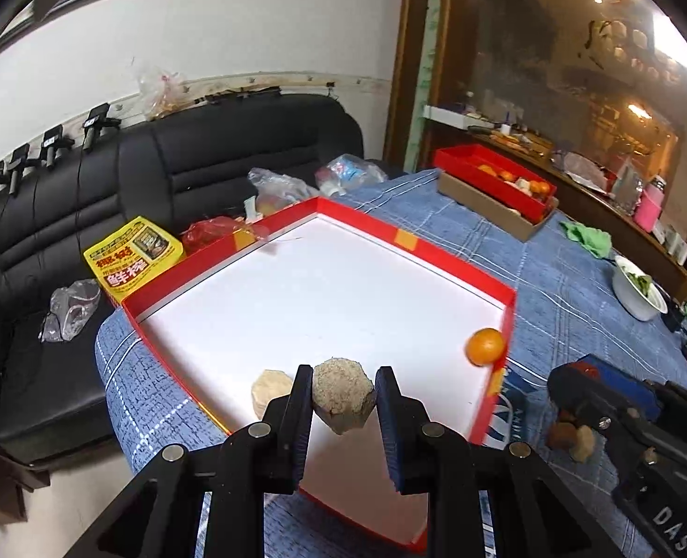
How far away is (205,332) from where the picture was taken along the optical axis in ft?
0.663

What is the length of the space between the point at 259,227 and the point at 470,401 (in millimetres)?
247

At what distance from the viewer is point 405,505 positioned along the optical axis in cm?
12.7

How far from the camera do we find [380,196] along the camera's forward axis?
455mm

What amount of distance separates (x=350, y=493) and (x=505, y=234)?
45.1cm

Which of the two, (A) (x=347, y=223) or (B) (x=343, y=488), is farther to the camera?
(A) (x=347, y=223)

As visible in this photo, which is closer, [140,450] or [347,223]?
[140,450]

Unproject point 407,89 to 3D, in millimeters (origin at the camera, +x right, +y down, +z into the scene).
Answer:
(320, -964, 1205)

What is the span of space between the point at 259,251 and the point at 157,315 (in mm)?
125

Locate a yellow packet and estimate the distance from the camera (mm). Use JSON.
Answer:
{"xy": [134, 258], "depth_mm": 615}

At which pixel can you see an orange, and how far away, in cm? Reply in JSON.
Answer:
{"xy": [486, 347], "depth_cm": 20.3}

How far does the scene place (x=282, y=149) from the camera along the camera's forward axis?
1081mm

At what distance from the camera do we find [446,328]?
0.245m

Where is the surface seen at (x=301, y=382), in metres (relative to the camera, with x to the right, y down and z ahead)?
(-0.016, 0.039, 0.102)

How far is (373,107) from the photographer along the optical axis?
1.449m

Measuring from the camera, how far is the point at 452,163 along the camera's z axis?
492mm

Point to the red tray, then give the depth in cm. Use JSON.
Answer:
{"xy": [412, 246], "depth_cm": 31.6}

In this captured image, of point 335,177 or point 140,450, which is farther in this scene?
point 335,177

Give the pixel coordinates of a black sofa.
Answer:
(57, 260)

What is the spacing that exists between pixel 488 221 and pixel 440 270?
23.3cm

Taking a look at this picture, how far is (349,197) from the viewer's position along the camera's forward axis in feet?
1.440
